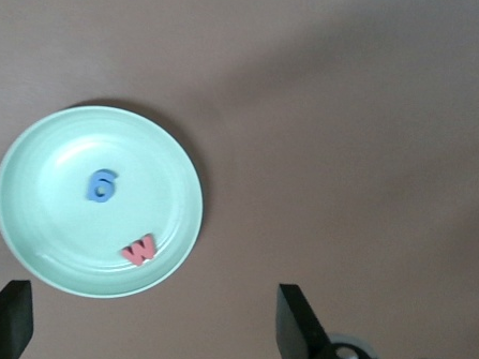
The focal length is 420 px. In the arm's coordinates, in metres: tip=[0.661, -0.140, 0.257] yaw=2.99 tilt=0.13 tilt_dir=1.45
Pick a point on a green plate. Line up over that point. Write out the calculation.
Green plate: pixel (94, 179)
Where the gripper would land: (170, 157)
Offset right in the image ≈ -0.076 m
Offset up in the image ≈ -0.022 m
Image right, in the arm's axes = (cos(yaw), sin(yaw)) = (cos(2.99), sin(2.99)) = (-0.989, 0.151)
Image up, in the arm's axes = (-sin(yaw), cos(yaw)) = (-0.151, -0.989)
Move = offset right × image right + offset up × image up = -0.076 × (-0.989, 0.151) + (-0.022) × (-0.151, -0.989) = (0.078, 0.010) m
Goal = tip + move = (0.661, -0.140) + (0.078, 0.010) = (0.739, -0.130) m
Length of the move = √(0.078² + 0.010²) = 0.079 m
Already lined up (within 0.02 m)? 0.079 ≥ 0.02, so no
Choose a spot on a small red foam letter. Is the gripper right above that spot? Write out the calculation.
Small red foam letter: pixel (141, 250)
Where the gripper would land: (170, 157)
Offset right in the image ≈ -0.032 m
Offset up in the image ≈ -0.100 m
Image right, in the arm's axes = (cos(yaw), sin(yaw)) = (cos(2.99), sin(2.99)) = (-0.989, 0.151)
Image up, in the arm's axes = (-sin(yaw), cos(yaw)) = (-0.151, -0.989)
Move = offset right × image right + offset up × image up = -0.032 × (-0.989, 0.151) + (-0.100) × (-0.151, -0.989) = (0.047, 0.094) m
Goal = tip + move = (0.661, -0.140) + (0.047, 0.094) = (0.708, -0.046) m
Length of the move = √(0.047² + 0.094²) = 0.105 m
Lined up (within 0.02 m)? 0.105 ≥ 0.02, so no
